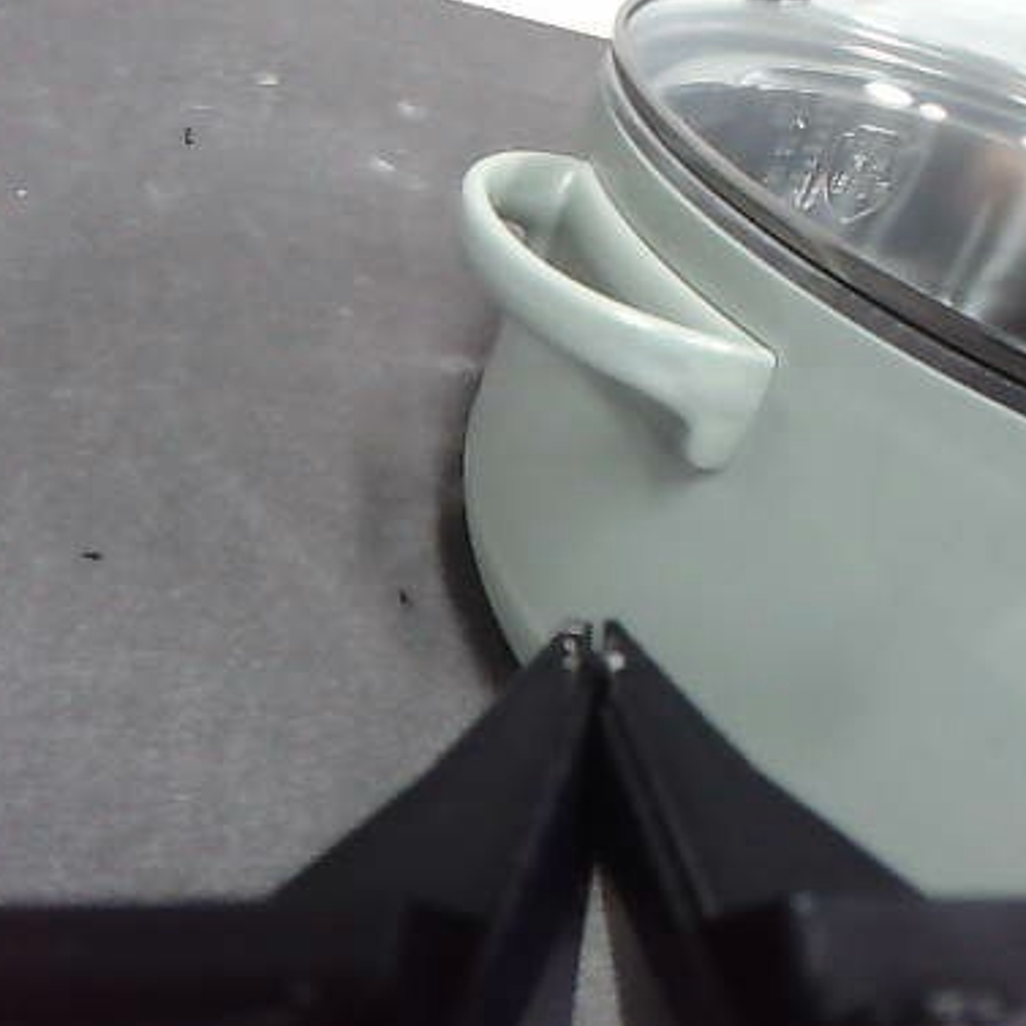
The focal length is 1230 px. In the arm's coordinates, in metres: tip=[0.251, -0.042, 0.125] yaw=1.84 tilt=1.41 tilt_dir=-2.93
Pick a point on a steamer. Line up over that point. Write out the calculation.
Steamer: pixel (899, 578)
Going straight down, the gripper lands: below the picture
Gap right in the picture ≈ 0.061 m
Gap up in the picture ≈ 0.063 m
Picture right, in the arm's axes = (cos(yaw), sin(yaw)) = (cos(1.84), sin(1.84)) = (-0.266, 0.964)
Picture up, in the arm's axes = (-sin(yaw), cos(yaw)) = (-0.964, -0.266)
Move = gap right × picture right + gap up × picture up = 0.061 × (-0.266, 0.964) + 0.063 × (-0.964, -0.266) = (-0.077, 0.042) m
New position = tip + move = (0.251, -0.042) + (-0.077, 0.042) = (0.174, 0.000) m
Distance to move = √((-0.077)² + 0.042²) = 0.088 m
Already lined up (within 0.02 m)? 0.088 ≥ 0.02, so no
